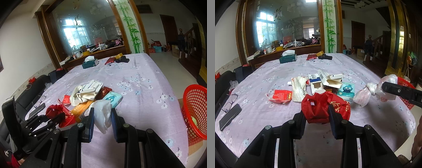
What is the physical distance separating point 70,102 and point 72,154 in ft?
0.96

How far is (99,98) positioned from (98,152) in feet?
0.59

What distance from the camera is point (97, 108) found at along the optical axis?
0.377 feet

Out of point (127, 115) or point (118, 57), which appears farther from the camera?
point (118, 57)

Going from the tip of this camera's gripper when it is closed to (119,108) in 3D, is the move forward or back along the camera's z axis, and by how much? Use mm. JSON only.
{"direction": "forward", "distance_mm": 109}

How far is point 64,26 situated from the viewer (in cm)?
103.9

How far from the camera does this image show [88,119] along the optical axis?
0.09 meters

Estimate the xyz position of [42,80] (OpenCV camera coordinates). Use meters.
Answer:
(-1.153, -0.171, 1.230)

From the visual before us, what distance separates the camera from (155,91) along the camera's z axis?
23.2 cm

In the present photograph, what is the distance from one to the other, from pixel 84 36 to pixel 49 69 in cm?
115.4

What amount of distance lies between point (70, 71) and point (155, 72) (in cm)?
89.7

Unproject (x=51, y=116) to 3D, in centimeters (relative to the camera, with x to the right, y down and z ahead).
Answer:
(-13.3, 7.0, 16.7)

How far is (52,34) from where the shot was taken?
1076mm

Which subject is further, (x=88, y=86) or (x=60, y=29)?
(x=60, y=29)

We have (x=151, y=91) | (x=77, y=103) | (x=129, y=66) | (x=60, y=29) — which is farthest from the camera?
(x=60, y=29)

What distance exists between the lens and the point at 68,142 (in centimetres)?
4.9

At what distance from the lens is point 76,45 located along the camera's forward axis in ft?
4.04

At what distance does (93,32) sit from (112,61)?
0.75 meters

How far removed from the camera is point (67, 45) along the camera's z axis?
4.321 ft

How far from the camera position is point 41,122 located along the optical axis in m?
0.15

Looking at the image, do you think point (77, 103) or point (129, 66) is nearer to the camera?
point (77, 103)

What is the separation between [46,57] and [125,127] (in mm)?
2063

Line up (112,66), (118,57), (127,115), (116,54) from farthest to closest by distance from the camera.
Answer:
(116,54), (118,57), (112,66), (127,115)

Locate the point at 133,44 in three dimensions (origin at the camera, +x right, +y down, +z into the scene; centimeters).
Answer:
(44.7, -62.4, 92.5)

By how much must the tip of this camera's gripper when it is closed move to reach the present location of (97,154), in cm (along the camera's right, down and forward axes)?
(-1.2, 11.3, 0.7)

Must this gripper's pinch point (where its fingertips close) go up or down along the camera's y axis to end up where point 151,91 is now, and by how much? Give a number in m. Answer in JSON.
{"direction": "up", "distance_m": 0.029}

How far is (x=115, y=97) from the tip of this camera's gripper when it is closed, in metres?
0.13
